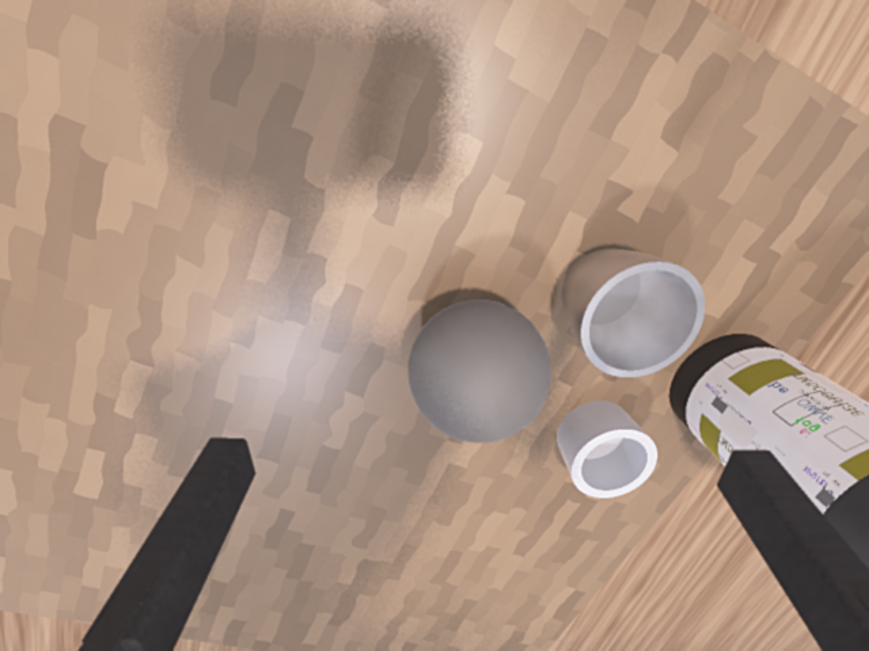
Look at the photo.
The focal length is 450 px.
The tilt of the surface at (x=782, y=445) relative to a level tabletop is 90 degrees.
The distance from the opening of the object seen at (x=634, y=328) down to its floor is 3.3 cm.
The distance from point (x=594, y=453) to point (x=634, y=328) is 7.9 cm.
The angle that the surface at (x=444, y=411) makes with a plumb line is 53 degrees.
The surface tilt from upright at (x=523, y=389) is 64 degrees.
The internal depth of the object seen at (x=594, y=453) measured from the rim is 2.2 cm.
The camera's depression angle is 64 degrees.
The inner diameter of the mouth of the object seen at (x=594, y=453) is 3.3 cm.
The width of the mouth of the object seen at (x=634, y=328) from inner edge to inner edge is 4.1 cm.
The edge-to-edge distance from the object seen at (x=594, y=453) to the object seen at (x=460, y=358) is 4.1 cm.
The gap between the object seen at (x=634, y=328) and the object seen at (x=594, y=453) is 3.7 cm.
